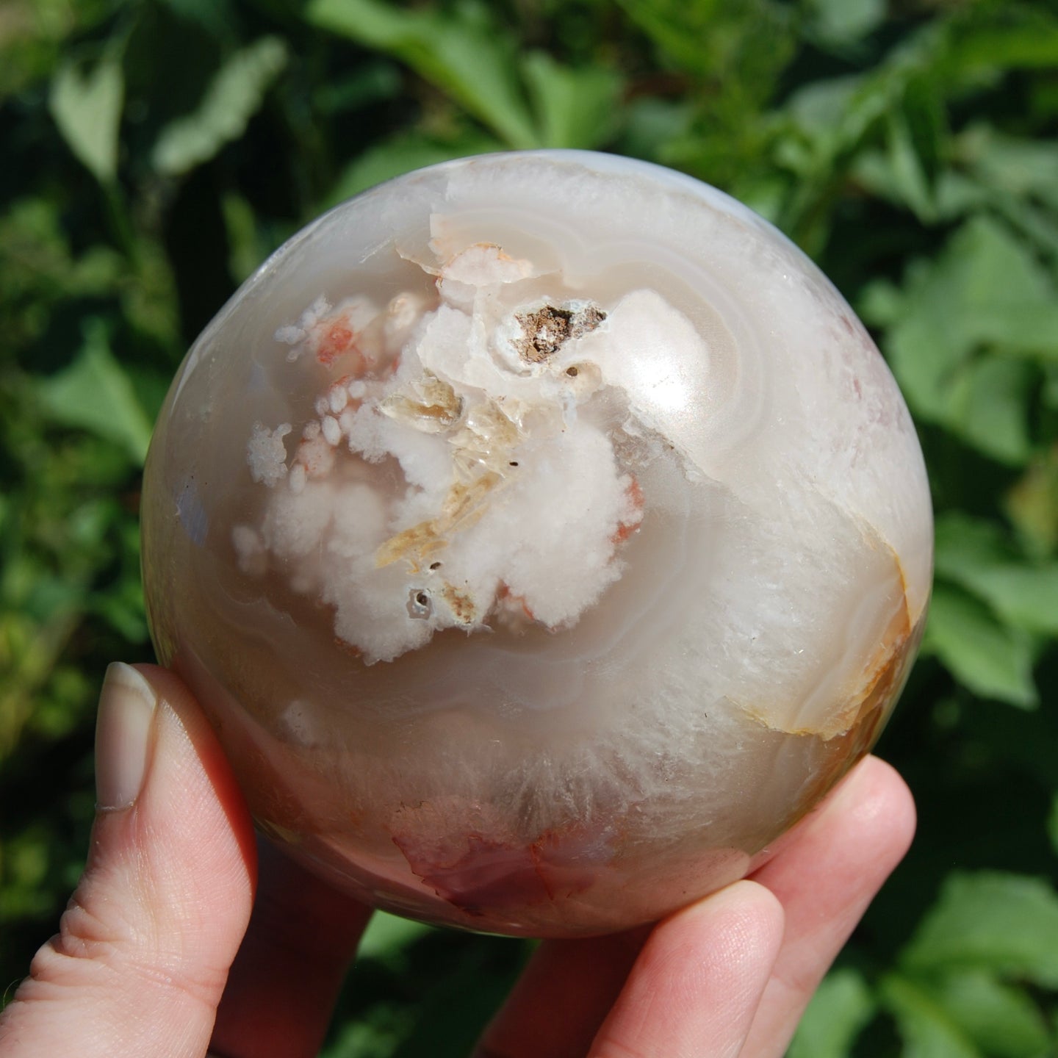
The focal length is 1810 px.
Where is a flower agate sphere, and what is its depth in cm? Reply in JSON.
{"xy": [534, 543], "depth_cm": 17.2}
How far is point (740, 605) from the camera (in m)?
0.176
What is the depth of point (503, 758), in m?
0.175
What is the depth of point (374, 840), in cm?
18.3
